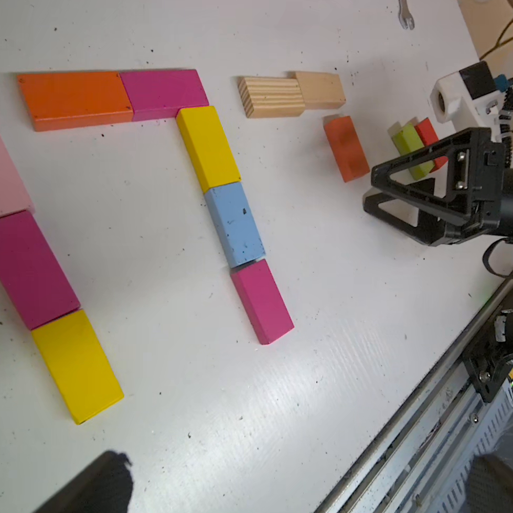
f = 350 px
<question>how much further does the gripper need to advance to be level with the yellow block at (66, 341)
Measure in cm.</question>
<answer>The yellow block at (66, 341): 10.4 centimeters.</answer>
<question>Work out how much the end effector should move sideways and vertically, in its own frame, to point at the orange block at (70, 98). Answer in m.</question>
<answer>To center the orange block at (70, 98) on the tool axis, the gripper moves 0.150 meters to the left and 0.079 meters up.</answer>
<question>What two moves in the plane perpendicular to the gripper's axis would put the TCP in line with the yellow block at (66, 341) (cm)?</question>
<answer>It's 13.7 centimeters to the left and 3.9 centimeters down in the gripper's frame.</answer>
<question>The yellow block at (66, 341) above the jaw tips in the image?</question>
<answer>Yes.</answer>
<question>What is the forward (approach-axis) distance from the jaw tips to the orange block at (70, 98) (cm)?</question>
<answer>It's 18.9 centimeters.</answer>
